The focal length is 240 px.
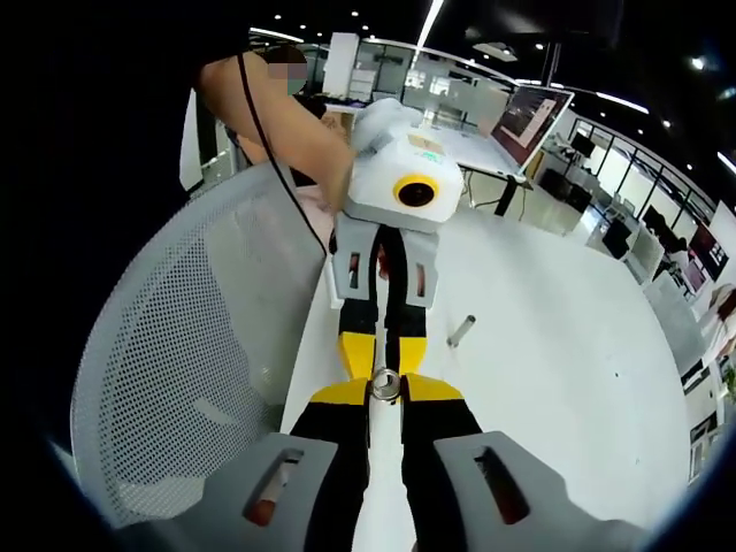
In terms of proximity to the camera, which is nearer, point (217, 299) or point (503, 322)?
point (217, 299)

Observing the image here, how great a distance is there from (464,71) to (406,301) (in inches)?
224.10

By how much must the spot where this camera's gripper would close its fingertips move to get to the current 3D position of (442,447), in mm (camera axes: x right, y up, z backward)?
(14, 14, 73)

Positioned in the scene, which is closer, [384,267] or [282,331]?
[384,267]

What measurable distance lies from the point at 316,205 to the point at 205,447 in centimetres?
78.7

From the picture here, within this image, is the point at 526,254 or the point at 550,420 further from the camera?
the point at 526,254

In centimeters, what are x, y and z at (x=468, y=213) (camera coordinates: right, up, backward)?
(23.5, 15.4, -59.0)

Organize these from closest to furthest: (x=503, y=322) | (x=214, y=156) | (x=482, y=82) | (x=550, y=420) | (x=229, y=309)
(x=229, y=309)
(x=550, y=420)
(x=503, y=322)
(x=214, y=156)
(x=482, y=82)

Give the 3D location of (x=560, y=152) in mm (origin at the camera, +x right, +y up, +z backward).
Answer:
(3873, 2552, -3611)

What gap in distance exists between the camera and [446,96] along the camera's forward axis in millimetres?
3964

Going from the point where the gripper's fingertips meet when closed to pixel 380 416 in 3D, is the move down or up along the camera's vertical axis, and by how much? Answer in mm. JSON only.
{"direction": "down", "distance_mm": 89}

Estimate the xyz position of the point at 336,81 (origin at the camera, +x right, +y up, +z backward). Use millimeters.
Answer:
(-886, 4073, -3949)

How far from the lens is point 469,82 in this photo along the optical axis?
11.995ft

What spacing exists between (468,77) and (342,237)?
5.65 meters

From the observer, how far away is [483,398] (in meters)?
0.25

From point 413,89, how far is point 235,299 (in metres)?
5.49

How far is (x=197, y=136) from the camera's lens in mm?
1450

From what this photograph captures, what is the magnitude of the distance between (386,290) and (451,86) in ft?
17.80

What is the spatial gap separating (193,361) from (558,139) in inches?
238.27

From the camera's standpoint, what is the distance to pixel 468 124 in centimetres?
423.2

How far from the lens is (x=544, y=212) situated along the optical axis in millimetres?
3053

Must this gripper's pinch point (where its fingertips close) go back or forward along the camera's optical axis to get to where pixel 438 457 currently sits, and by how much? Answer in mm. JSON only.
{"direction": "back", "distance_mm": 76}

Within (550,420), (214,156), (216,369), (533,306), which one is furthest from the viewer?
(214,156)

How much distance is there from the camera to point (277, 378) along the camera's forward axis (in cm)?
24.8

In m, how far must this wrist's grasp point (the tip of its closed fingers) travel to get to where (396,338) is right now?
0.04

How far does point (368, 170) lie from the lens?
0.441 feet

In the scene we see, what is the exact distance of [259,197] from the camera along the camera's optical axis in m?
0.24
